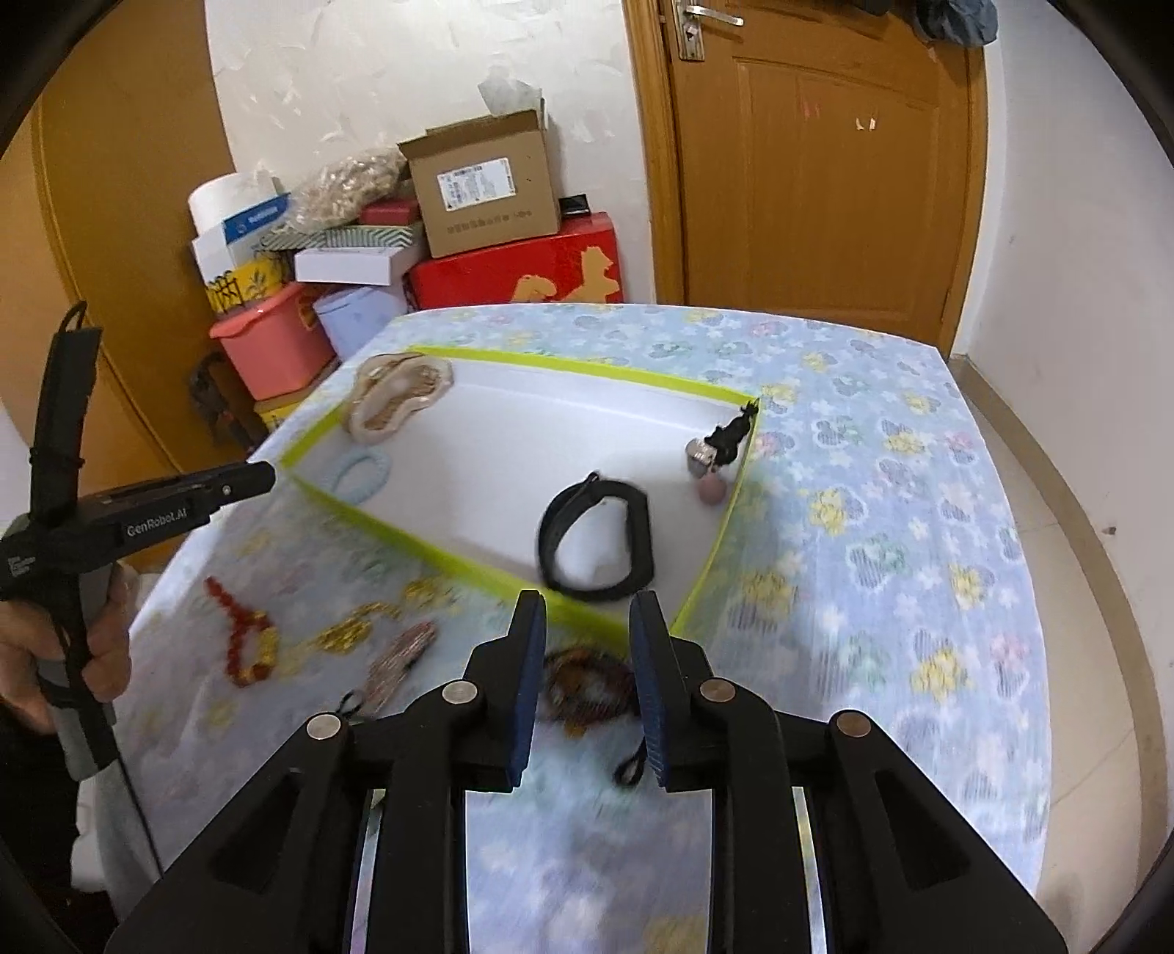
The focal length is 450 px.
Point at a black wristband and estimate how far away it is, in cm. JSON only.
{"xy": [585, 494], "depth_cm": 22.3}
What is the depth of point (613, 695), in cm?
16.1
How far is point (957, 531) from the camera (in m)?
0.188
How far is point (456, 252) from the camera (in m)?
0.734
